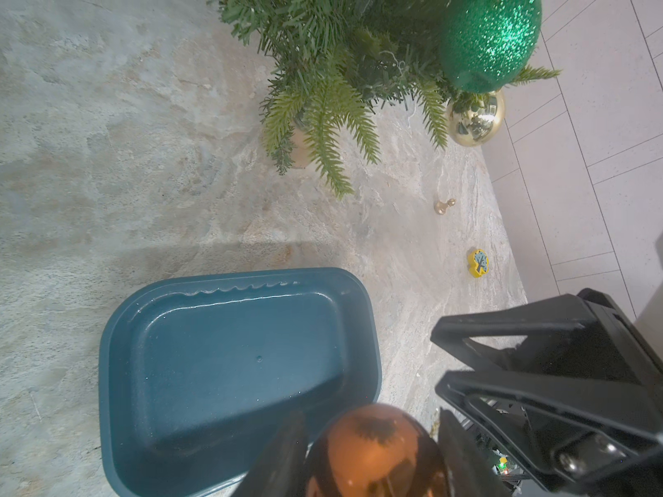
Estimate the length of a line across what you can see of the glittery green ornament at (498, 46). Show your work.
Actual size: about 5.4 cm
Endpoints: (440, 46), (533, 46)
Size in pixels = 533 - 440 = 93 px
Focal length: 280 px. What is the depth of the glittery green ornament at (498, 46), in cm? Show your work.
Depth = focal length * actual size / size in pixels = 280 * 5.4 / 93 = 16.3 cm
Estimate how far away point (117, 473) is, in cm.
20.3
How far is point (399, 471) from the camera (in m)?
0.067
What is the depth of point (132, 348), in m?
0.252
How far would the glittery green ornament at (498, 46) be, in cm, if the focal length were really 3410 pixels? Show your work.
Depth = focal length * actual size / size in pixels = 3410 * 5.4 / 93 = 198.0 cm
